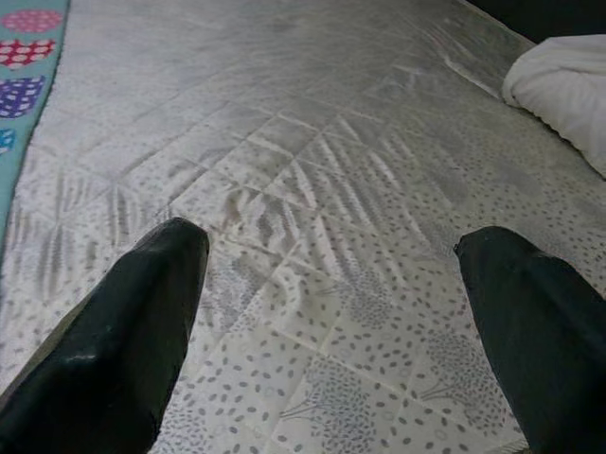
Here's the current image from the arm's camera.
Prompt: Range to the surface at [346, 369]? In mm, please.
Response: Its depth is about 426 millimeters.

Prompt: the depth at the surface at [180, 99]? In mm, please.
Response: Close to 766 millimeters.

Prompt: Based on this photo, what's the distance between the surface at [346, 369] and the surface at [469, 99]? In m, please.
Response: Roughly 0.730 meters in a straight line.

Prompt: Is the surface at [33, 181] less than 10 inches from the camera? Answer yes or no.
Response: no

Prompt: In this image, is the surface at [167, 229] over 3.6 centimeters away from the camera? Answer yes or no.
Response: yes

